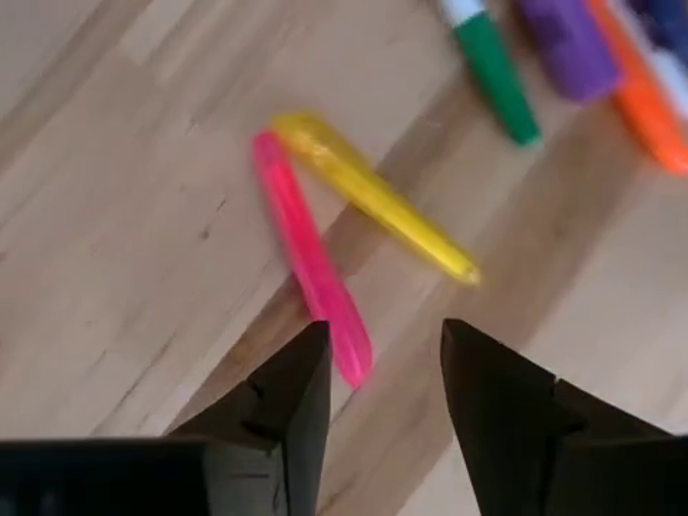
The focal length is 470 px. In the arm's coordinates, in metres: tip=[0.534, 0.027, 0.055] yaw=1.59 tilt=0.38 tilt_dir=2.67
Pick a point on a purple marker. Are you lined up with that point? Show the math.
Purple marker: pixel (568, 52)
Going straight down, the gripper lands at: (348, 308)
Gap right in the image: about 0.073 m
Gap up in the image: about 0.088 m
Image right, in the arm's axes = (cos(yaw), sin(yaw)) = (cos(1.59), sin(1.59)) = (-0.019, 1.000)
Image up, in the arm's axes = (-sin(yaw), cos(yaw)) = (-1.000, -0.019)
Move = gap right * image right + gap up * image up = 0.073 * (-0.019, 1.000) + 0.088 * (-1.000, -0.019) = (-0.089, 0.071) m
New position = tip + move = (0.534, 0.027) + (-0.089, 0.071) = (0.445, 0.098) m
Distance to move = sqrt((-0.089)^2 + 0.071^2) = 0.114 m
Lined up (within 0.02 m)? 0.114 >= 0.02, so no
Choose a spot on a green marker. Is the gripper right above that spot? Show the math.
Green marker: pixel (493, 72)
Going straight down, the gripper lands at: (348, 308)
Gap right in the image: about 0.049 m
Gap up in the image: about 0.080 m
Image right, in the arm's axes = (cos(yaw), sin(yaw)) = (cos(1.59), sin(1.59)) = (-0.019, 1.000)
Image up, in the arm's axes = (-sin(yaw), cos(yaw)) = (-1.000, -0.019)
Move = gap right * image right + gap up * image up = 0.049 * (-0.019, 1.000) + 0.080 * (-1.000, -0.019) = (-0.081, 0.047) m
New position = tip + move = (0.534, 0.027) + (-0.081, 0.047) = (0.453, 0.074) m
Distance to move = sqrt((-0.081)^2 + 0.047^2) = 0.094 m
Lined up (within 0.02 m)? 0.094 >= 0.02, so no
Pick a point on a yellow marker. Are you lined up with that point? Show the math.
Yellow marker: pixel (373, 199)
Going straight down, the gripper lands at: (348, 308)
Gap right in the image: about 0.008 m
Gap up in the image: about 0.037 m
Image right, in the arm's axes = (cos(yaw), sin(yaw)) = (cos(1.59), sin(1.59)) = (-0.019, 1.000)
Image up, in the arm's axes = (-sin(yaw), cos(yaw)) = (-1.000, -0.019)
Move = gap right * image right + gap up * image up = 0.008 * (-0.019, 1.000) + 0.037 * (-1.000, -0.019) = (-0.037, 0.007) m
New position = tip + move = (0.534, 0.027) + (-0.037, 0.007) = (0.497, 0.034) m
Distance to move = sqrt((-0.037)^2 + 0.007^2) = 0.038 m
Lined up (within 0.02 m)? 0.038 >= 0.02, so no
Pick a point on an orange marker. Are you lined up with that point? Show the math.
Orange marker: pixel (648, 105)
Going straight down, the gripper lands at: (348, 308)
Gap right in the image: about 0.109 m
Gap up in the image: about 0.073 m
Image right, in the arm's axes = (cos(yaw), sin(yaw)) = (cos(1.59), sin(1.59)) = (-0.019, 1.000)
Image up, in the arm's axes = (-sin(yaw), cos(yaw)) = (-1.000, -0.019)
Move = gap right * image right + gap up * image up = 0.109 * (-0.019, 1.000) + 0.073 * (-1.000, -0.019) = (-0.075, 0.108) m
New position = tip + move = (0.534, 0.027) + (-0.075, 0.108) = (0.459, 0.135) m
Distance to move = sqrt((-0.075)^2 + 0.108^2) = 0.131 m
Lined up (within 0.02 m)? 0.131 >= 0.02, so no
